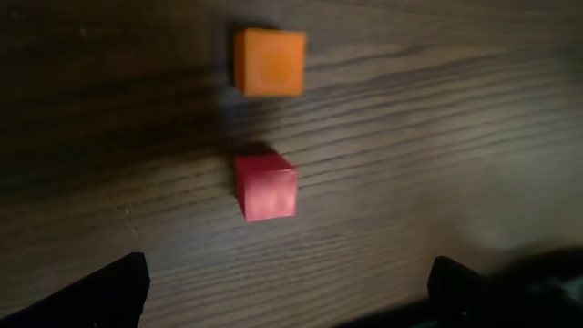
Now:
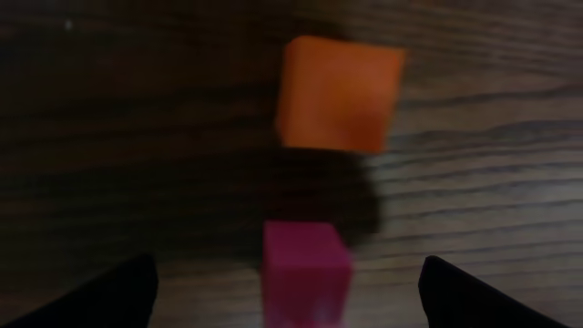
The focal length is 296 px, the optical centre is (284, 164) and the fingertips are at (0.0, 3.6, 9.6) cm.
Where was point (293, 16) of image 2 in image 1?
[237, 15]
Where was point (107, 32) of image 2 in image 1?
[110, 34]
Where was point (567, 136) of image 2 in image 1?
[415, 80]
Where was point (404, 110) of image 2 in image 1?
[315, 71]
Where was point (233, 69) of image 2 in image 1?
[201, 54]
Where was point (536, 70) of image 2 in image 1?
[390, 39]
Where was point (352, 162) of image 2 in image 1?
[286, 111]
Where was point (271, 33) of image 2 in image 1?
[223, 28]
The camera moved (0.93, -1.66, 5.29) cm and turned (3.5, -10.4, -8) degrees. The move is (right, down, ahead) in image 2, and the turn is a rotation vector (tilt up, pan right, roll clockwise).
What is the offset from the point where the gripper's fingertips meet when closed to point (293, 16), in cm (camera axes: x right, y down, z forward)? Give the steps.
Same point in image 1: (237, 15)
Lens distortion: small
With the camera's turn undone = (237, 15) rotated by (-3.5, 10.4, 8) degrees = (311, 37)
Parallax in y = 37 - 16 = 21 px
Pixels from centre = 37 - 164 = -127 px
Depth = (focal length · move down - pixels from centre · move ahead) / parallax = (296 · (-1.66) - (-127) · 5.29) / 21 = (-491.36 - (-671.83)) / 21 = 180.47 / 21 = 8.6 cm
Right of the camera = (x - centre x) · depth / focal length = (293 - 284) · 8.6 / 296 = 0.3 cm
Down from the camera = (y - centre y) · depth / focal length = (16 - 164) · 8.6 / 296 = -4.3 cm
From the fingertips = (right, down, depth) - fingertips = (0.3, -4.3, 8.6) - (0.0, 3.6, 9.6) = (0.3, -7.9, -1.0) cm
Would closing now pinch that exact spot? no
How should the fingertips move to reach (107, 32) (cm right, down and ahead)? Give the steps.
Same point in image 1: (110, 34)
Lens distortion: small
With the camera's turn undone = (110, 34) rotated by (-3.5, 10.4, 8) degrees = (195, 47)
Parallax in x = 195 - 107 = 88 px
Pixels from centre = 195 - 284 = -89 px
Depth = (focal length · move right - pixels from centre · move ahead) / parallax = (296 · 0.93 - (-89) · 5.29) / 88 = (275.28 - (-470.81)) / 88 = 746.09 / 88 = 8.5 cm
Right of the camera = (x - centre x) · depth / focal length = (107 - 284) · 8.5 / 296 = -5.1 cm
Down from the camera = (y - centre y) · depth / focal length = (32 - 164) · 8.5 / 296 = -3.8 cm
From the fingertips = (right, down, depth) - fingertips = (-5.1, -3.8, 8.5) - (0.0, 3.6, 9.6) = (-5.1, -7.4, -1.1) cm
Would closing now pinch that exact spot? no
